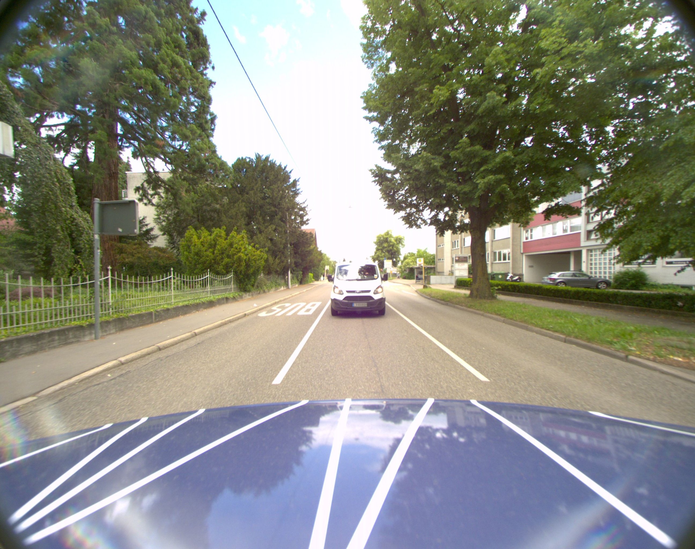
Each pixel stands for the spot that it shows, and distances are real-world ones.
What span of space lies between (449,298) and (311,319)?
25.7 ft

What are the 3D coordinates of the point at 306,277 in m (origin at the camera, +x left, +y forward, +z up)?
(5.77, 33.03, -0.09)

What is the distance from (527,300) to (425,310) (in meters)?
6.38

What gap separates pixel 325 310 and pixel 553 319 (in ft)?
26.9

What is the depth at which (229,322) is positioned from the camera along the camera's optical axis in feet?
27.6

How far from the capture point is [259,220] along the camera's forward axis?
19079 millimetres

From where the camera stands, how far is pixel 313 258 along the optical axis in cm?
3117

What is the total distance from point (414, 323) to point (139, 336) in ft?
26.0

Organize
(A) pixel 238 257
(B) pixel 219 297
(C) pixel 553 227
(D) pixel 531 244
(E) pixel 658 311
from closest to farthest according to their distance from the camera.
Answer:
(E) pixel 658 311
(B) pixel 219 297
(A) pixel 238 257
(C) pixel 553 227
(D) pixel 531 244

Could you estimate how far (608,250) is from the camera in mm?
8773

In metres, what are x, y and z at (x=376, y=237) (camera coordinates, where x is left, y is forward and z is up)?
(-8.40, 74.83, 12.05)

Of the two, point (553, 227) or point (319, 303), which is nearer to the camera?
point (319, 303)

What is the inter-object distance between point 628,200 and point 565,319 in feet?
17.0

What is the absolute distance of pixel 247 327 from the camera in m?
8.22

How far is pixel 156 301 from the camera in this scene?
9.21m

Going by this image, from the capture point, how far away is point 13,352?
4372 mm

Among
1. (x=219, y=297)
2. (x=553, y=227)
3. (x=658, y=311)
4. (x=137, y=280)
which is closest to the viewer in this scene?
(x=658, y=311)

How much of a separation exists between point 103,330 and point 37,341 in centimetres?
126

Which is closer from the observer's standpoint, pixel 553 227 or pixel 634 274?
pixel 634 274

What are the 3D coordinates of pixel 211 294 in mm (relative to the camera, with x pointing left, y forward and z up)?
(6326, 11200, -794)

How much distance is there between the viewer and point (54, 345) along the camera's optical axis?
16.3 ft

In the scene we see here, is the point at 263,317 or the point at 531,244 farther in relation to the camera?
the point at 531,244

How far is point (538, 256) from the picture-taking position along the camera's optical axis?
30590 mm
